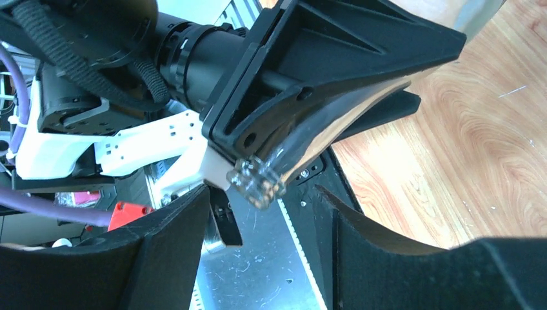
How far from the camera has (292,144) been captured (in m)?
0.144

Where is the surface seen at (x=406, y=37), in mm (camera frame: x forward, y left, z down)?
(131, -65, -55)

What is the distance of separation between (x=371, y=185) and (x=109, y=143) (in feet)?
1.211

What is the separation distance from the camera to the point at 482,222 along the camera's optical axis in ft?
0.991

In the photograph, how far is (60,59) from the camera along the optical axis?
0.136 m

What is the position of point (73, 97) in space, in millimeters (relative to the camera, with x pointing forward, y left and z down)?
(206, 148, -42)

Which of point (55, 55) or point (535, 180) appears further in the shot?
point (535, 180)

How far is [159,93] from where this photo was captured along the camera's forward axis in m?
0.182

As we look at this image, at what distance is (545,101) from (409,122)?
124 millimetres

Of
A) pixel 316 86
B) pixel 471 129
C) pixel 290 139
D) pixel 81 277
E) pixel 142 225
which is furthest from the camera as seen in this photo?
pixel 471 129

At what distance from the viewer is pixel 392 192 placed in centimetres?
36.7

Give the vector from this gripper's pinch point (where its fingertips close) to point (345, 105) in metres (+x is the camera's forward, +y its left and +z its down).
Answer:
(0.001, -0.046, -0.045)

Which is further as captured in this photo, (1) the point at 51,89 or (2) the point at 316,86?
(1) the point at 51,89

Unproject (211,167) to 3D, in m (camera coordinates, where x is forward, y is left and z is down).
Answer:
(0.147, 0.031, 0.008)

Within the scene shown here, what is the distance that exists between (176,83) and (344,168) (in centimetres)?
30.1

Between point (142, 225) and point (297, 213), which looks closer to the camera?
point (142, 225)

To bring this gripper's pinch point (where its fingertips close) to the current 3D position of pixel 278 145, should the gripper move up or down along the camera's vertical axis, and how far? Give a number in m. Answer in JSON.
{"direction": "up", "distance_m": 0.024}

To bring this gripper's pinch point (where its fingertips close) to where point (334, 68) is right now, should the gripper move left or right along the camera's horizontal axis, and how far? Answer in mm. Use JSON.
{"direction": "right", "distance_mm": 36}

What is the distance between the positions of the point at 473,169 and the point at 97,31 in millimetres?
365

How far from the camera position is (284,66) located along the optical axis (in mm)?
136

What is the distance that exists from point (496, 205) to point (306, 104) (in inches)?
11.41

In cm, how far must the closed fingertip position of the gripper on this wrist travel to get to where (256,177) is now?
1.5

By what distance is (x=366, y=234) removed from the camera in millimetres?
80

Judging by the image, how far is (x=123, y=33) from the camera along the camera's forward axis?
0.475ft

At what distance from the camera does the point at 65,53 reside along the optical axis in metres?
0.134

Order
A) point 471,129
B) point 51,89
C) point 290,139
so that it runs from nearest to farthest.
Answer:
point 290,139 → point 51,89 → point 471,129

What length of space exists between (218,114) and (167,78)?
0.250 ft
